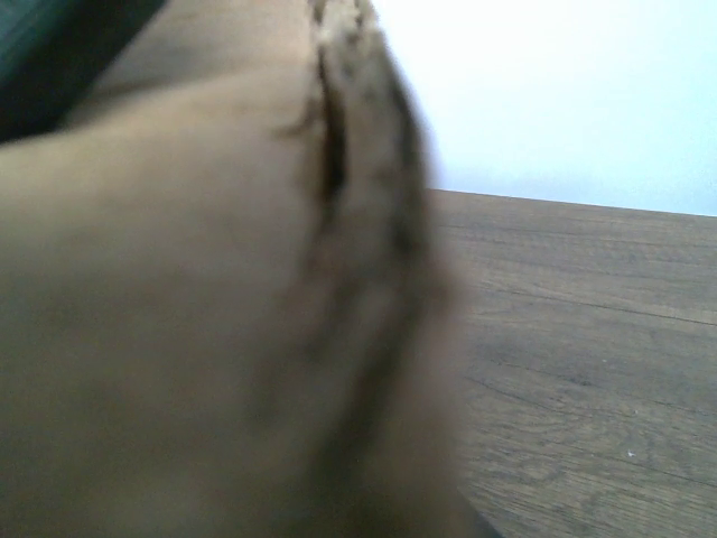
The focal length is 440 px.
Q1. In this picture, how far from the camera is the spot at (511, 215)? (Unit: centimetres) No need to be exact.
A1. About 40 cm from the camera.

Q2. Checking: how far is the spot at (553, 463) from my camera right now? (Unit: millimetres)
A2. I'd say 194 mm.

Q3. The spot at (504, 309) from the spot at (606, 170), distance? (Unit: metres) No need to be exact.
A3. Looks like 0.24 m.

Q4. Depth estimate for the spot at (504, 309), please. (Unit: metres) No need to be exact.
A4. 0.29 m or so.

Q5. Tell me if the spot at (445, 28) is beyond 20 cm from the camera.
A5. Yes.

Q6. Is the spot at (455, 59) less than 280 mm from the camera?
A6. No.

